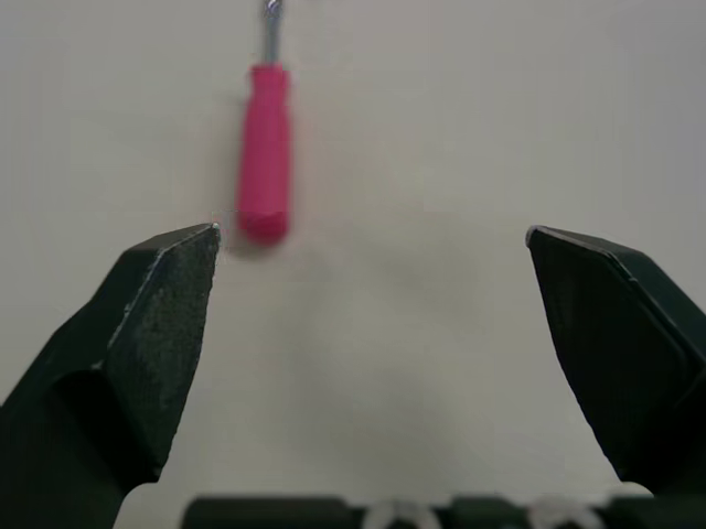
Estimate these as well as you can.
Operator: Between point column 630, row 270 and the screwdriver near column 265, row 142, which is nearer the lens?
[A] point column 630, row 270
[B] the screwdriver near column 265, row 142
Robot: [A]
Operator: Between point column 554, row 260 and point column 633, row 328, which is nearer the lens?
[A] point column 554, row 260
[B] point column 633, row 328
Robot: [B]
Operator: Between point column 148, row 462 and point column 264, row 195, which is nearer the lens?
[A] point column 264, row 195
[B] point column 148, row 462
Robot: [B]
Operator: Check whether the distance from the camera to point column 160, row 450 is below 3 cm.
[A] No
[B] Yes
Robot: [A]
Operator: In this picture, how far from the camera is point column 135, row 288?
[A] 9.5 cm
[B] 4.1 cm
[C] 6.3 cm
[D] 14.5 cm
Robot: [C]
Operator: In the actual world, the screwdriver near column 265, row 142 is how far from point column 160, row 450?
[A] 4.3 cm
[B] 15.2 cm
[C] 8.1 cm
Robot: [B]
